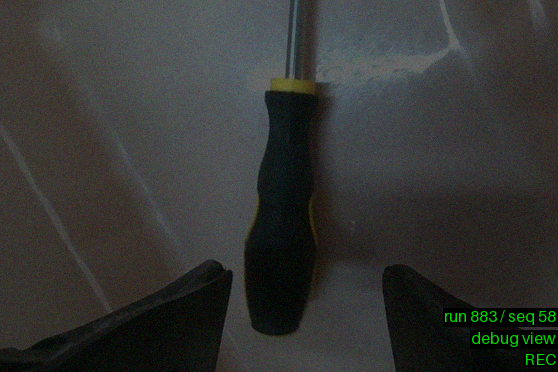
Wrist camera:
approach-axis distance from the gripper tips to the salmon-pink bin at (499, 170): 1.0 inches
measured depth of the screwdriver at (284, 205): 6.0 inches
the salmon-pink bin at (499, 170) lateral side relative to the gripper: Right
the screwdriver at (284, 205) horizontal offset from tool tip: 0.3 inches left
